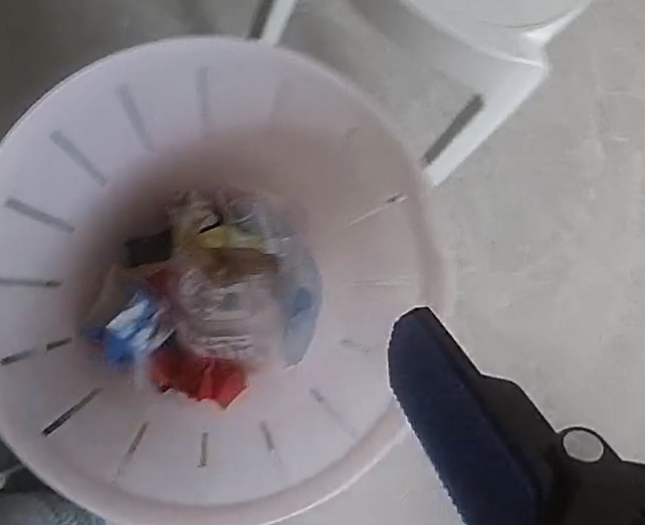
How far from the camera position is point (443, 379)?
0.334 feet

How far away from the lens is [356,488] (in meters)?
0.824

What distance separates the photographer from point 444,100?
2.808 feet

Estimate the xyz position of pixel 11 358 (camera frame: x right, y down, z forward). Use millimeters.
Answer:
(-163, 57, 300)

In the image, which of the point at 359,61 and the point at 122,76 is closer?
the point at 122,76

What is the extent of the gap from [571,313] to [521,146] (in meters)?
0.259

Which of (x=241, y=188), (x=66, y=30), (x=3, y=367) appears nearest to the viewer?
(x=3, y=367)

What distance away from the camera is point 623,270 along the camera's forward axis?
0.908m

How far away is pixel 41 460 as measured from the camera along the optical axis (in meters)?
0.264

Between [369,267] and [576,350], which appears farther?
[576,350]

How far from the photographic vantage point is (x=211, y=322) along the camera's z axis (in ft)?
1.384

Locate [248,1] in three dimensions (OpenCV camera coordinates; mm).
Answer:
(-97, -376, 831)

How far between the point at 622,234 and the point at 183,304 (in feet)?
2.523

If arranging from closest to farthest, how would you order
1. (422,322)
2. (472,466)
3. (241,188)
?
(472,466), (422,322), (241,188)

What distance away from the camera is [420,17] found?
427 mm

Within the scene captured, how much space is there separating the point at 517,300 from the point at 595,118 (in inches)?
12.53

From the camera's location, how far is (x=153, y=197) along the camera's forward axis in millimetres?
481

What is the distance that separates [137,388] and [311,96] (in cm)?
24.1

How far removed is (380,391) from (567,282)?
654 millimetres

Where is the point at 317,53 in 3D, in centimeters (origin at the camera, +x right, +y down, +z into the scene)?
(0.0, -28.9, 83.0)

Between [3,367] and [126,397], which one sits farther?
[126,397]

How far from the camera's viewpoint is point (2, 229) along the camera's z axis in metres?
0.296

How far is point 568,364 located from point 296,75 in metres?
0.741
